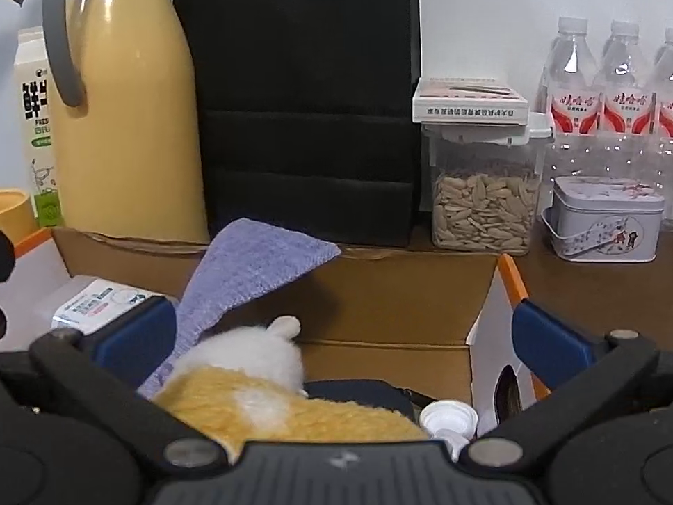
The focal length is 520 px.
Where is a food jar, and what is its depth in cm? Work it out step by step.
Position in the image: (485, 170)
Opposite edges: (433, 188), (539, 182)
Size in the image = sqrt((539 - 433)**2 + (188 - 182)**2) = 106 px
Real size ~ 9.8 cm
Depth = focal length * real size / size in the image = 520 * 9.8 / 106 = 48.1 cm
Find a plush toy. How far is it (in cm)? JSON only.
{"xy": [234, 387], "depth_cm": 15.5}
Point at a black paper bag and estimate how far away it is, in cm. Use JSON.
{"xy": [300, 7], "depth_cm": 47.1}
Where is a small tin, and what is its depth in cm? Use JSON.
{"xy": [597, 221], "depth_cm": 43.0}
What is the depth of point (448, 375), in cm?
29.5
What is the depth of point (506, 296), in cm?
26.6
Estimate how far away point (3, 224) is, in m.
0.37
